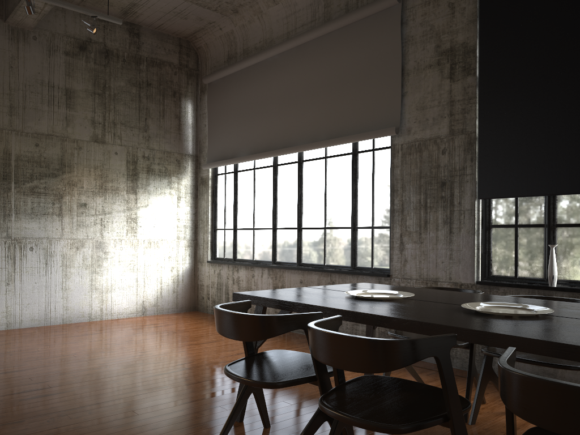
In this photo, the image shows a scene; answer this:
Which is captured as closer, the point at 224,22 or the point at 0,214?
the point at 0,214

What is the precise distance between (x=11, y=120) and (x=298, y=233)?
4.73 m

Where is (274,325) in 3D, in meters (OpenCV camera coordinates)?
(-0.09, 0.54, 2.94)

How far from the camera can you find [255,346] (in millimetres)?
3901

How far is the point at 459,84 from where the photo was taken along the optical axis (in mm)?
5656

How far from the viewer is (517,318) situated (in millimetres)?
2856

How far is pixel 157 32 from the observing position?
9.28m

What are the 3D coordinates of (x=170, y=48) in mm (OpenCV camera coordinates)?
(-2248, -3493, 9465)

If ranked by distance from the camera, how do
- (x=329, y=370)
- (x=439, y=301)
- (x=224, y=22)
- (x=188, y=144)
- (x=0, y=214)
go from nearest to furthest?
(x=329, y=370) → (x=439, y=301) → (x=0, y=214) → (x=224, y=22) → (x=188, y=144)

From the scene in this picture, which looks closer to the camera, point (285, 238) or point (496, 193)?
point (496, 193)

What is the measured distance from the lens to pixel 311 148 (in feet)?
23.8

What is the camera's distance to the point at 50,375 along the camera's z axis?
5178mm

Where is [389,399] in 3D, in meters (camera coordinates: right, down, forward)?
(0.53, 0.88, 2.67)

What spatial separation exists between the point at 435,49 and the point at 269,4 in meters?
3.29

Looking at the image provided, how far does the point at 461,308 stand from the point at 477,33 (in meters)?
3.65

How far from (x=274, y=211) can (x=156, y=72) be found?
3.59 m

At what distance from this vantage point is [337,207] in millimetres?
7173

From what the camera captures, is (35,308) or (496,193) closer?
(496,193)

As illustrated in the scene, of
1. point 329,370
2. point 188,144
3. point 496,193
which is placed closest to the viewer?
point 329,370

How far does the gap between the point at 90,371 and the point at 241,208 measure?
4.25m

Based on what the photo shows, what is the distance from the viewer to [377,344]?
227cm

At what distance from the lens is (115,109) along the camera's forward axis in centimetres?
877

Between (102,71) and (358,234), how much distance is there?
5.30 meters
